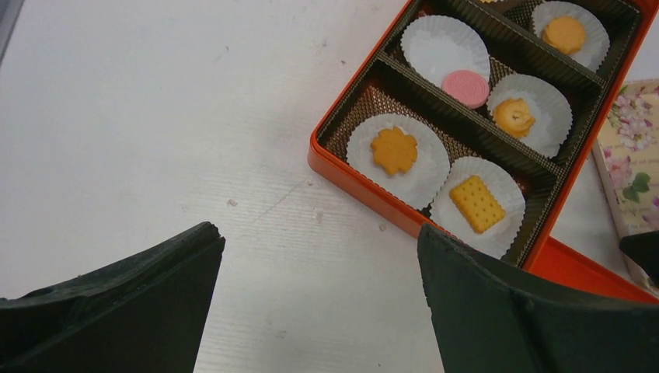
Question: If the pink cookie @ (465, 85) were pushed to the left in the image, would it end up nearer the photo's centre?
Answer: yes

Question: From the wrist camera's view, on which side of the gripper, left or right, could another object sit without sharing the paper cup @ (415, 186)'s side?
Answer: left

